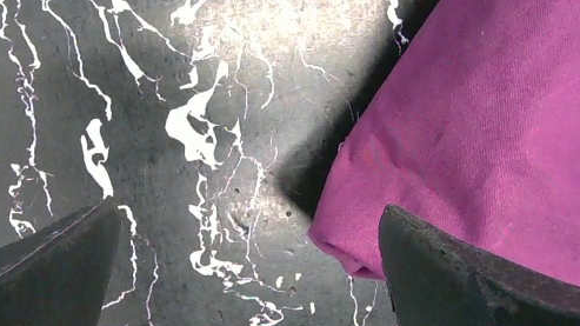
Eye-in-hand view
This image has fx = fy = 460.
**Question:** The large purple cloth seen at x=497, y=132 left of the gripper? Format: JSON
**Answer:** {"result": false}

**Question:** What is the distance between the camera and the large purple cloth, in cm? No need to be exact. Format: JSON
**Answer:** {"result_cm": 19}

